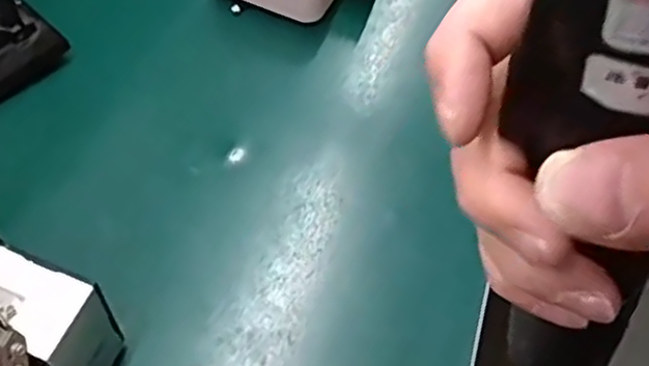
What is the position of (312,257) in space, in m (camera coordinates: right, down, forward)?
(-0.008, 0.045, 0.426)

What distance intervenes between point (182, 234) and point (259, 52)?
168 mm

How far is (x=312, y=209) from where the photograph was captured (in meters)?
0.444

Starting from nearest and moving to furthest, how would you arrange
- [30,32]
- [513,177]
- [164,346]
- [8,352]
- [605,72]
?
[605,72], [513,177], [8,352], [164,346], [30,32]

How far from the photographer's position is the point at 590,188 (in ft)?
0.441

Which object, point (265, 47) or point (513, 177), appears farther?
point (265, 47)

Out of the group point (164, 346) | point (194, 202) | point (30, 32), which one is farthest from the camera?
point (30, 32)

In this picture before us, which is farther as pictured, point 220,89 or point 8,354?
point 220,89

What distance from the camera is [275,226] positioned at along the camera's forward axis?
1.421 feet

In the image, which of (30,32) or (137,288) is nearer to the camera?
(137,288)

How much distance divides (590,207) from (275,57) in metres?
0.399

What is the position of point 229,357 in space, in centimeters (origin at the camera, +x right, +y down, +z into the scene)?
(-5.4, 9.6, 39.1)

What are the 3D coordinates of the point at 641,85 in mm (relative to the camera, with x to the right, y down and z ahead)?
(60, -19, 133)

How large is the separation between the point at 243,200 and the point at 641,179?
32.4 centimetres

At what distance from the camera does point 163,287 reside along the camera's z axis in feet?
1.313

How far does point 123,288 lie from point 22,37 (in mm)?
212

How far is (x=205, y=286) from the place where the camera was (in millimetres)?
405

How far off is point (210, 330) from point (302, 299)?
56mm

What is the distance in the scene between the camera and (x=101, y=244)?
1.338ft

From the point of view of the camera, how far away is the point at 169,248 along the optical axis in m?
0.411

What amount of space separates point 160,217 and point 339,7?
0.225m

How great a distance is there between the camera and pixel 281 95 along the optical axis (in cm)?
49.1

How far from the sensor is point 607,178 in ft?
0.442
